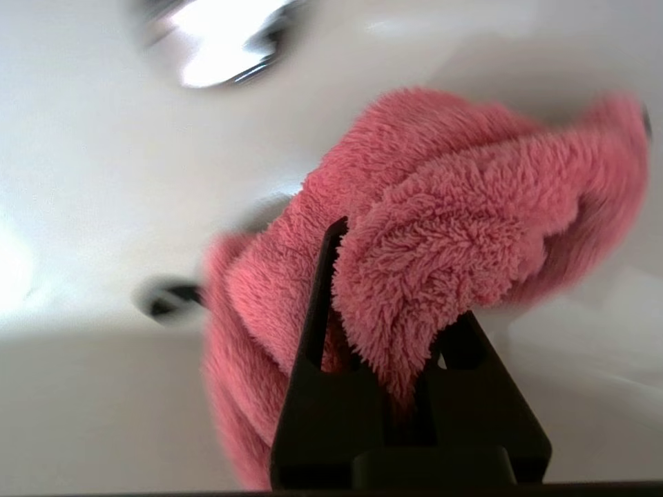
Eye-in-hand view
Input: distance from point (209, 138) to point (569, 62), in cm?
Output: Roughly 15.7 cm.
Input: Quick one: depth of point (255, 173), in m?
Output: 0.216 m from the camera.
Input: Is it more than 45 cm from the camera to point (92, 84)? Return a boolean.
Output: false
